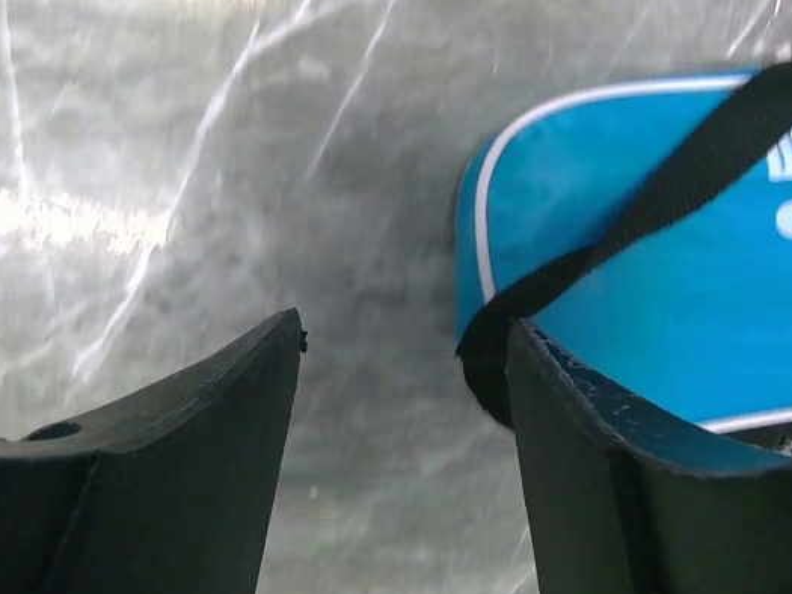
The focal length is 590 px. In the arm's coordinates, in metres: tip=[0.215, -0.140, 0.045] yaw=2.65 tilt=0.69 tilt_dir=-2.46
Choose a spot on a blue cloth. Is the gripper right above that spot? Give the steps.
Blue cloth: pixel (768, 302)
Where the gripper would land: (372, 285)
Error right in the picture ≈ 0.114 m
Error up in the picture ≈ -0.003 m
Picture right, in the arm's axes = (cos(yaw), sin(yaw)) = (cos(2.65), sin(2.65)) = (-0.882, 0.472)
Picture up, in the arm's axes = (-sin(yaw), cos(yaw)) = (-0.472, -0.882)
Move = error right · picture right + error up · picture up = 0.114 · (-0.882, 0.472) + (-0.003) · (-0.472, -0.882) = (-0.099, 0.056) m
New position = tip + move = (0.215, -0.140) + (-0.099, 0.056) = (0.116, -0.084) m
Distance to move = √((-0.099)² + 0.056²) = 0.114 m
Lined up (within 0.02 m)? 0.114 ≥ 0.02, so no
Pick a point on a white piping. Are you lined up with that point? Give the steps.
White piping: pixel (715, 83)
Where the gripper would land: (372, 285)
Error right in the picture ≈ 0.104 m
Error up in the picture ≈ 0.062 m
Picture right, in the arm's axes = (cos(yaw), sin(yaw)) = (cos(2.65), sin(2.65)) = (-0.882, 0.472)
Picture up, in the arm's axes = (-sin(yaw), cos(yaw)) = (-0.472, -0.882)
Move = error right · picture right + error up · picture up = 0.104 · (-0.882, 0.472) + 0.062 · (-0.472, -0.882) = (-0.121, -0.006) m
New position = tip + move = (0.215, -0.140) + (-0.121, -0.006) = (0.094, -0.146) m
Distance to move = √((-0.121)² + (-0.006)²) = 0.121 m
Lined up (within 0.02 m)? 0.121 ≥ 0.02, so no
